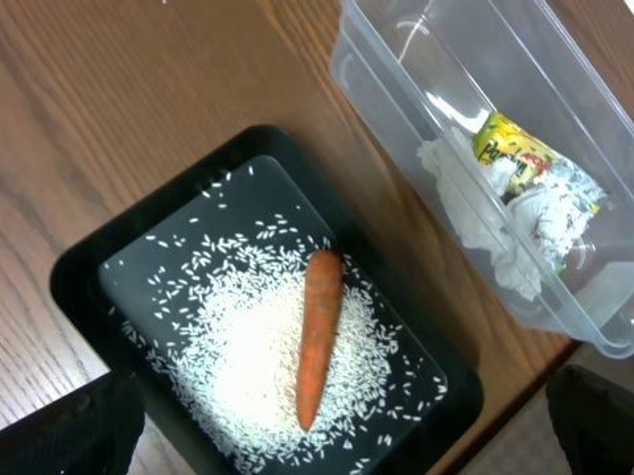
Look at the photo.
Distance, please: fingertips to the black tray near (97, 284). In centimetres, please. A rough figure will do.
27 centimetres.
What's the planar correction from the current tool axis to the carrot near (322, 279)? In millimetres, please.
14 millimetres left; 92 millimetres down.
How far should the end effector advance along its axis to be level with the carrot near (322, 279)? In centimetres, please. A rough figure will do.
20 centimetres.
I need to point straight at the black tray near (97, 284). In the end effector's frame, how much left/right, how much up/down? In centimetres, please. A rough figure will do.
17 centimetres left; 9 centimetres down.
